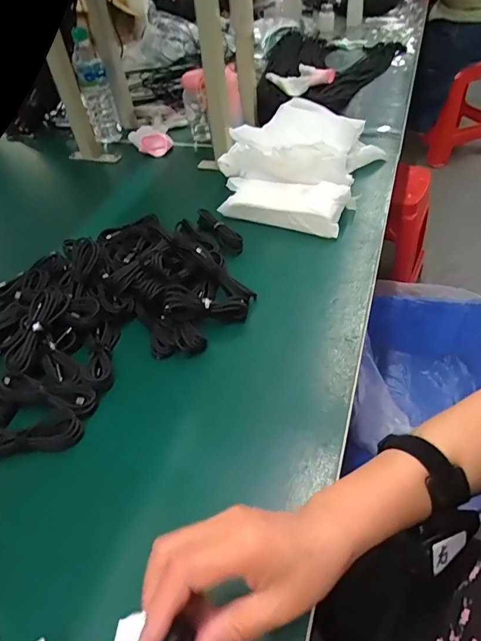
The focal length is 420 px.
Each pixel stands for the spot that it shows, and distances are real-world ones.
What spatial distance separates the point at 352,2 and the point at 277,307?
54.02 inches

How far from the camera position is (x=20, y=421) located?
0.476 m

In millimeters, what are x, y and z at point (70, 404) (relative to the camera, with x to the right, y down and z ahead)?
(-191, 94, 472)

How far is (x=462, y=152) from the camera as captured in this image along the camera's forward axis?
2.141 m

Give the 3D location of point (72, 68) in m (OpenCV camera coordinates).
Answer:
(-0.342, -0.515, 0.855)

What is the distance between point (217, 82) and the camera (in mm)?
748

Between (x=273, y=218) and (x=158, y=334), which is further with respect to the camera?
(x=273, y=218)

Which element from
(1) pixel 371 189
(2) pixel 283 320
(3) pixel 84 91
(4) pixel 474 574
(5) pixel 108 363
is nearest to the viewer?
(4) pixel 474 574

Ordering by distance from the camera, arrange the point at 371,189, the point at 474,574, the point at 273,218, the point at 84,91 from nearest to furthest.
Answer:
the point at 474,574
the point at 273,218
the point at 371,189
the point at 84,91

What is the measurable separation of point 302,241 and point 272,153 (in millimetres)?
148

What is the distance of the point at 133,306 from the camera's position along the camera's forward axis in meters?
0.566

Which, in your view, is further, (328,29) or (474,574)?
(328,29)

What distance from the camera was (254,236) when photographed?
0.664m

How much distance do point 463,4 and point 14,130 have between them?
1357 millimetres

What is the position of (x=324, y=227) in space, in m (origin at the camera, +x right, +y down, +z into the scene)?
(0.130, -0.143, 0.644)

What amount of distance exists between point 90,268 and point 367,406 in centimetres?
71.0

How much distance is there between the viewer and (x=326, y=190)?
0.659 metres

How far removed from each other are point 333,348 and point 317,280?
0.135m

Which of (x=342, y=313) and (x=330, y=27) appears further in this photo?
(x=330, y=27)

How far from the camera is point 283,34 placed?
126.6 centimetres

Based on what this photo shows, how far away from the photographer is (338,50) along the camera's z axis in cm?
121.1

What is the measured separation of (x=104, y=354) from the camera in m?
0.517

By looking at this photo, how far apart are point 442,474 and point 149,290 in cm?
37.8
